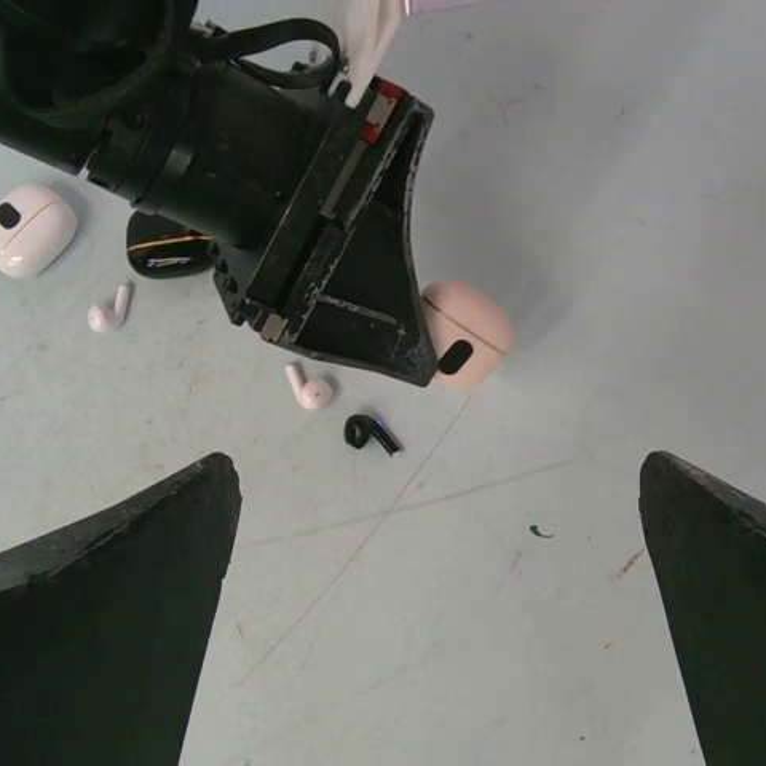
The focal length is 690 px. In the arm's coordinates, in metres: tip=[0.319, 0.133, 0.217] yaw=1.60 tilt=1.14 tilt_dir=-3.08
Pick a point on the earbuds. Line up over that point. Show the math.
Earbuds: pixel (310, 388)
Spot straight below the gripper: (474, 522)
Gap right in the picture: about -0.084 m
Gap up in the picture: about 0.070 m
Picture right, in the arm's axes = (cos(yaw), sin(yaw)) = (cos(1.60), sin(1.60)) = (-0.029, 1.000)
Picture up, in the arm's axes = (-sin(yaw), cos(yaw)) = (-1.000, -0.029)
Move = gap right * picture right + gap up * picture up = -0.084 * (-0.029, 1.000) + 0.070 * (-1.000, -0.029) = (-0.068, -0.086) m
Target = tip + move = (0.319, 0.133) + (-0.068, -0.086) = (0.251, 0.047) m
Distance to move = sqrt((-0.068)^2 + (-0.086)^2) = 0.110 m
Lined up before the move (within 0.02 m)? 0.110 >= 0.02, so no
